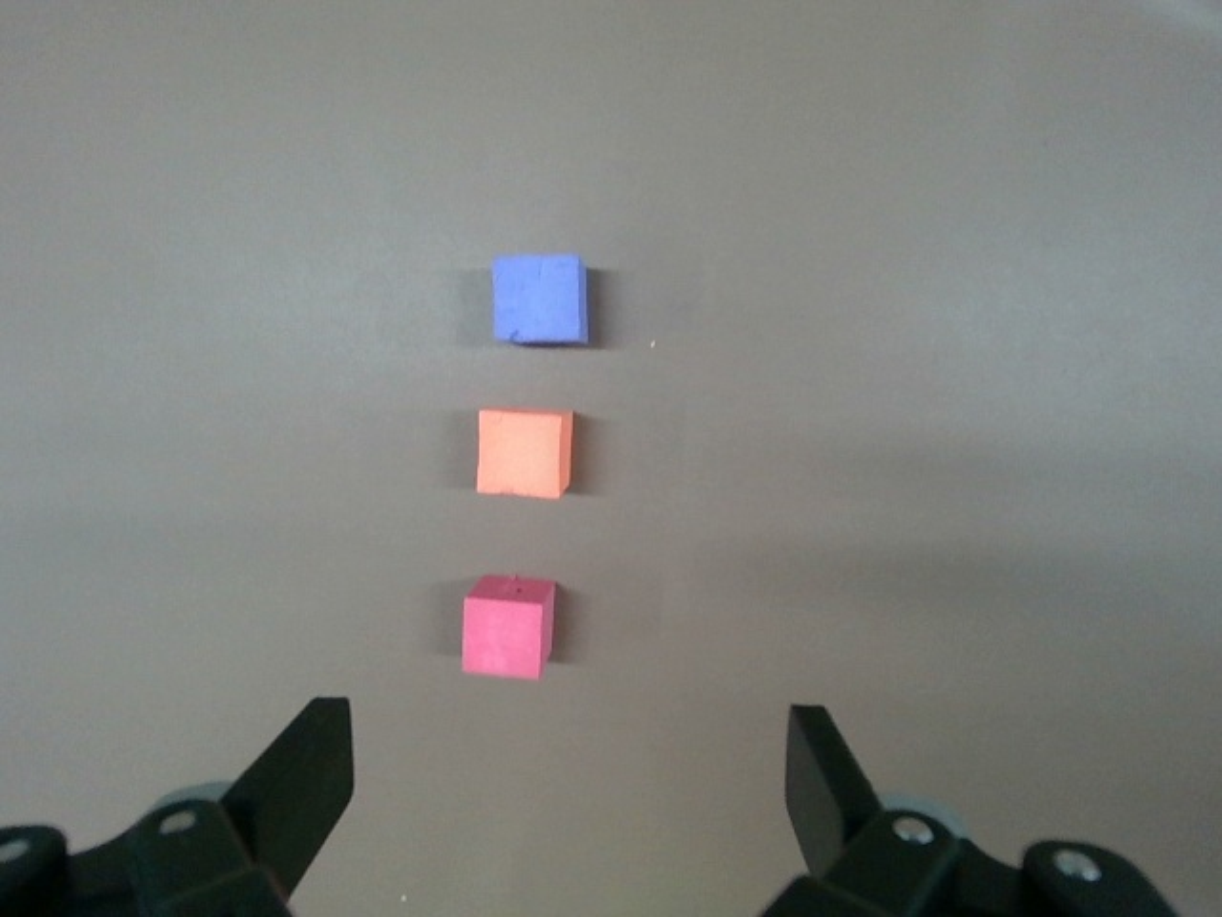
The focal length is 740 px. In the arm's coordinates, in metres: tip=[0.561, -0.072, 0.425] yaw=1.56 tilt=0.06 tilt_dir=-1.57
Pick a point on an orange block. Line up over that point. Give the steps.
Orange block: at (524, 444)
Spot straight below the gripper: (639, 496)
Gap right in the image ≈ -0.080 m
Gap up in the image ≈ 0.047 m
Image right, in the arm's axes = (cos(yaw), sin(yaw)) = (cos(1.56), sin(1.56)) = (0.011, 1.000)
Image up, in the arm's axes = (-sin(yaw), cos(yaw)) = (-1.000, 0.011)
Move = gap right × image right + gap up × image up = -0.080 × (0.011, 1.000) + 0.047 × (-1.000, 0.011) = (-0.048, -0.079) m
Target = tip + move = (0.561, -0.072) + (-0.048, -0.079) = (0.513, -0.151) m
Distance to move = √((-0.048)² + (-0.079)²) = 0.092 m
Already lined up (within 0.02 m)? 0.092 ≥ 0.02, so no
